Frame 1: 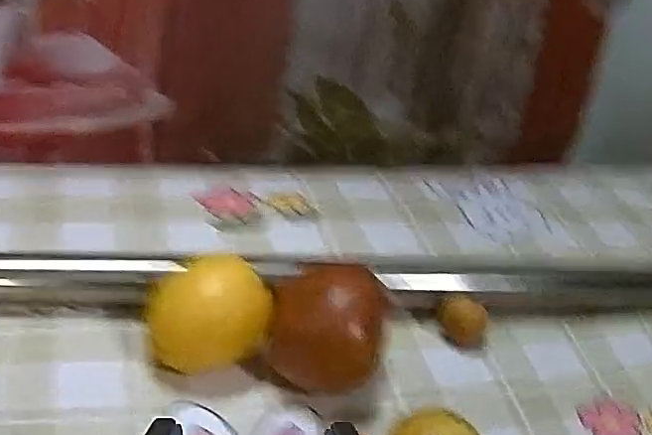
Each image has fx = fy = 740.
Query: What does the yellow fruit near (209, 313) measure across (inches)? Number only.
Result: 2.4
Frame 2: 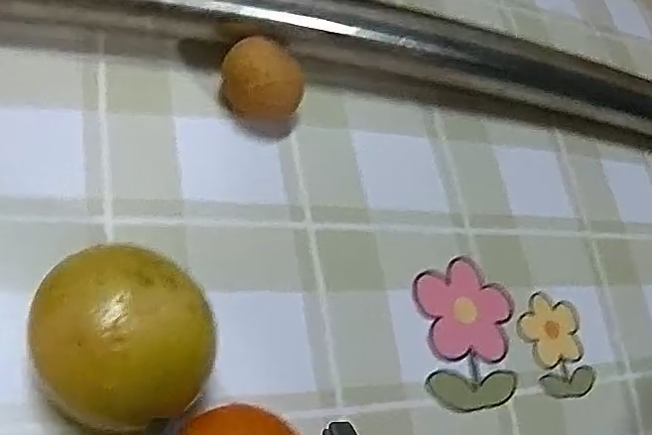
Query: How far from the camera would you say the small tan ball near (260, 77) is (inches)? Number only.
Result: 8.6
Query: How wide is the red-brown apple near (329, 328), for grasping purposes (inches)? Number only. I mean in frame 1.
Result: 2.1
